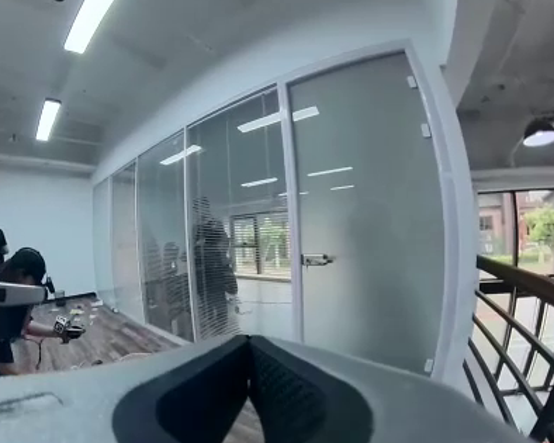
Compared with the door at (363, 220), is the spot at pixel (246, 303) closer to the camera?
No.

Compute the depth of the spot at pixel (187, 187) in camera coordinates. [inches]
Roughly 69.3in.

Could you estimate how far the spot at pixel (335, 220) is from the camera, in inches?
Roughly 48.8in.

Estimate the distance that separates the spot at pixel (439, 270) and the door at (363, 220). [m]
Roughly 0.489m.

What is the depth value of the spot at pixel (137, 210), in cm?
Roughly 216.8cm.

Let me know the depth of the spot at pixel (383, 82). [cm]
Roughly 107.3cm.

